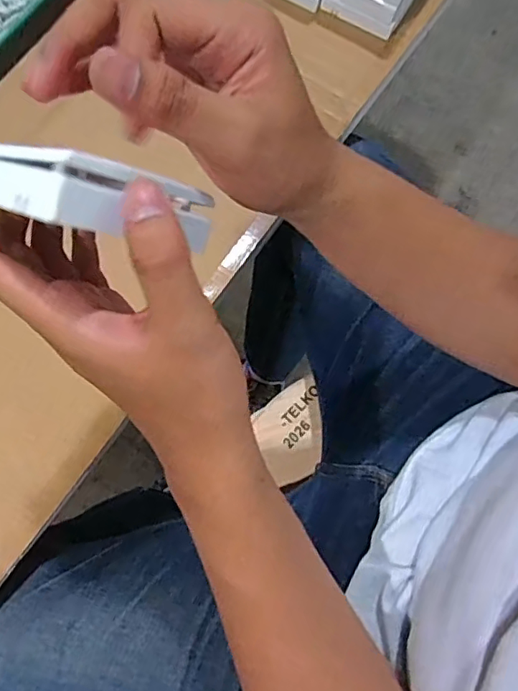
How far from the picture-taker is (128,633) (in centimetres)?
45.7

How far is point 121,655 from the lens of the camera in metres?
0.45

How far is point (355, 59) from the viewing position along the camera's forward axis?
626 mm

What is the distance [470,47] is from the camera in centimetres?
159.0

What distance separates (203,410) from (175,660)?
305 millimetres

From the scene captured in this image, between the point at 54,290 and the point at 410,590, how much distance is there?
1.022ft

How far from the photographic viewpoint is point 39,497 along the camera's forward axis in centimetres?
49.2

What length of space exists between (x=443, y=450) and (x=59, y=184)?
355 mm

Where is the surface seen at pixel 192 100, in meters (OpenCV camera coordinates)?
(-0.026, -0.092, 0.203)

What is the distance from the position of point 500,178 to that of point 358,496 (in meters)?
1.27

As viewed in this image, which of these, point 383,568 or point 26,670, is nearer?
point 383,568

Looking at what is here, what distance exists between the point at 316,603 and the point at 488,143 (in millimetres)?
1468

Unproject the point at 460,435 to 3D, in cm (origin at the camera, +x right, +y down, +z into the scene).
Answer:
(14.5, 6.7, 44.3)

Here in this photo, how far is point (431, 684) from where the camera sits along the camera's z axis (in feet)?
1.07

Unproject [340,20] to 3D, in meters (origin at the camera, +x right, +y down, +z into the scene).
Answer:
(0.085, -0.366, 0.629)

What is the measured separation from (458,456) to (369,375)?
0.10 meters

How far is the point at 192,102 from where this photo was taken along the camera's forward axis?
20.3cm

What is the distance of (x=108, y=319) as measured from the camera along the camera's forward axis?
0.734 ft

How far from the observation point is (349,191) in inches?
10.97
